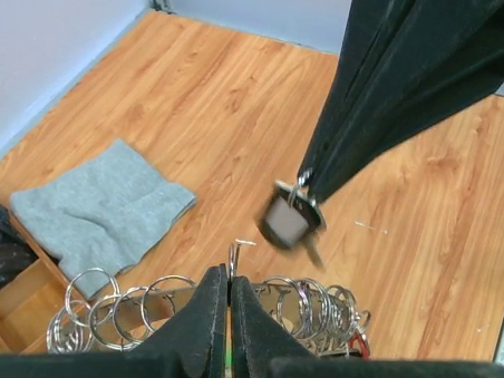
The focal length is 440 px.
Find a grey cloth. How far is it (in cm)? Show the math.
Pixel: (108, 209)
Edges: (48, 251), (149, 165)
Apparent size = √((149 − 48)² + (251 − 165)²) = 133 px
Real size ≈ 17.4 cm
Depth = focal length × real size ÷ apparent size = 440 × 17.4 ÷ 133 = 57.6 cm
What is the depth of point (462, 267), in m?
0.497
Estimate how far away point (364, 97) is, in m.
0.128
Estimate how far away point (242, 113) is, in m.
0.664
